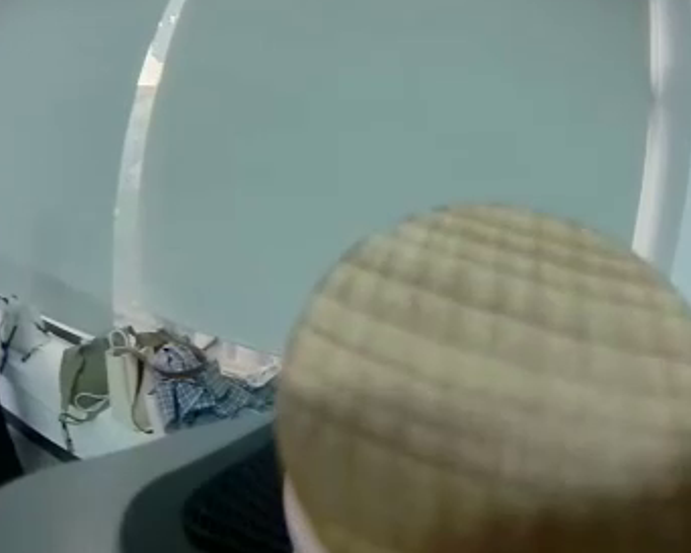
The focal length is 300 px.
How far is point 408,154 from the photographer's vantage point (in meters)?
0.82

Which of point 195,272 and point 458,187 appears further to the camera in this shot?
point 195,272

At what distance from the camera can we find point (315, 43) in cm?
80.5

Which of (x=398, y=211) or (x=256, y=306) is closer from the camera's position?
(x=398, y=211)

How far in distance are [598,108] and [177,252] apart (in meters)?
1.46

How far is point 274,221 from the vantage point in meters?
0.92

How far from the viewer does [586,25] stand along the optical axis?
2.035 ft

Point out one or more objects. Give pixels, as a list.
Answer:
- cork-like wooden lid [507,422]

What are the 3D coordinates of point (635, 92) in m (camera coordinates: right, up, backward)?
(0.947, 0.647, -0.627)

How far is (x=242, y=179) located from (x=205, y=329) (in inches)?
19.68

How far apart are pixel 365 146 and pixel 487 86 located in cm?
41.2

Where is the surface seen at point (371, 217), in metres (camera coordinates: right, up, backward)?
(0.072, 0.169, -0.870)

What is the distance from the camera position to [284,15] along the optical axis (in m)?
0.80

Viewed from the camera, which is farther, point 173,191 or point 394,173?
point 173,191

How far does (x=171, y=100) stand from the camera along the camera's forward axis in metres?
0.91

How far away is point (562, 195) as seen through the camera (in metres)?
0.75

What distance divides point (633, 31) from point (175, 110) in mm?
1628

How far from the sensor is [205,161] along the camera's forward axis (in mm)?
928
